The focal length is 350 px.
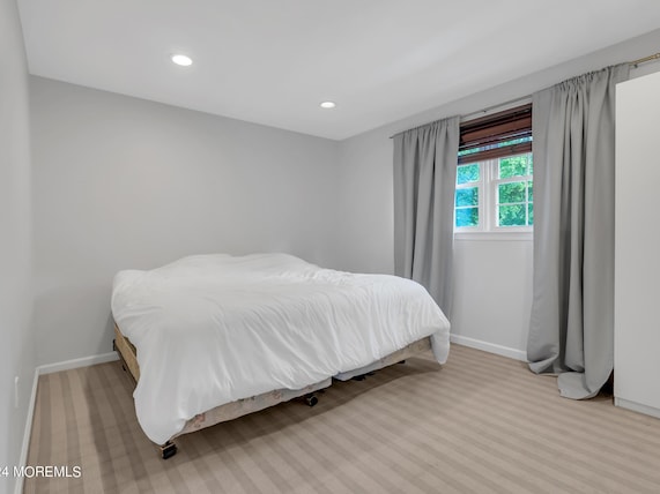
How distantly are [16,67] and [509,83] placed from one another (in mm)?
3457

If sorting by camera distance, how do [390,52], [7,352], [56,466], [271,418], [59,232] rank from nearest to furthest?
[7,352] → [56,466] → [271,418] → [390,52] → [59,232]

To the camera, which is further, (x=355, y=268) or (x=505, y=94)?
(x=355, y=268)

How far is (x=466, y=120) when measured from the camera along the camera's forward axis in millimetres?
3321

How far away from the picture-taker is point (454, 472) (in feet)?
5.21

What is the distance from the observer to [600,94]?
7.86ft

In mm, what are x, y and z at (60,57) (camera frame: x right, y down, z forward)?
(-1957, -1383, 2585)

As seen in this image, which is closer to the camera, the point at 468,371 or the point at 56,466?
the point at 56,466

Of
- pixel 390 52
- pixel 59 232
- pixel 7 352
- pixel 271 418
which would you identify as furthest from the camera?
pixel 59 232

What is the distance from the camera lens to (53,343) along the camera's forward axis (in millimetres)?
2961

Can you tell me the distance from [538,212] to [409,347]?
4.87ft

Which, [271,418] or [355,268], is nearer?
[271,418]

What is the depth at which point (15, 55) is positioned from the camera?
1.90 m

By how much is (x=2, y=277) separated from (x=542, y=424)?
2712 mm

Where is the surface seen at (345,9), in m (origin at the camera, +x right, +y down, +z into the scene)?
(0.09, -1.38, 2.03)

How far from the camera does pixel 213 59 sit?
2.60 metres

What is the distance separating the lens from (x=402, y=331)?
2512 millimetres

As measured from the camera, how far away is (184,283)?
8.77 feet

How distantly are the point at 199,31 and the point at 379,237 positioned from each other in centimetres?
276

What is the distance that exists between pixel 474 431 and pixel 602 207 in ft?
5.73

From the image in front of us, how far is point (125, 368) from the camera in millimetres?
2894

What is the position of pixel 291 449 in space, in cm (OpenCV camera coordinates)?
(-19, 103, 179)

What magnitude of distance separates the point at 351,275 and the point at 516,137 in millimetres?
1839
